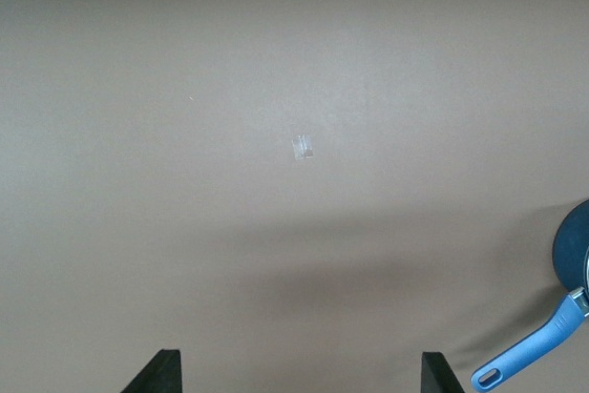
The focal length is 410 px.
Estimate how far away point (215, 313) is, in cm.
57.1
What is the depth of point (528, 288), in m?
0.562
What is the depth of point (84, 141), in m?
0.544
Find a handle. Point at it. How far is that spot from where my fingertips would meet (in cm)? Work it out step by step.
Where the fingertips would meet: at (303, 359), depth ≈ 16.4 cm
Handle: at (571, 311), depth ≈ 48.5 cm
Ahead = object depth − fingertip depth = 48.5 − 16.4 = 32.1 cm
Right of the fingertips ≈ 30.2 cm
Down from the fingertips ≈ 6.5 cm
Straight-line distance = √(ahead² + right² + down²) = √(32.1² + 30.2² + 6.5²) = 44.5 cm
